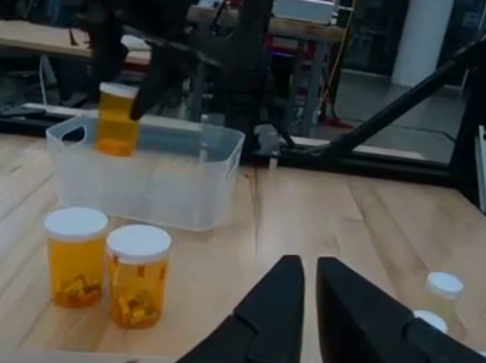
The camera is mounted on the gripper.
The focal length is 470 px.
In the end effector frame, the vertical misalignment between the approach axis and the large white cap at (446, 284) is 0.126 m down.
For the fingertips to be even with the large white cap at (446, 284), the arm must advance 0.220 m.
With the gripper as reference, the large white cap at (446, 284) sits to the right.
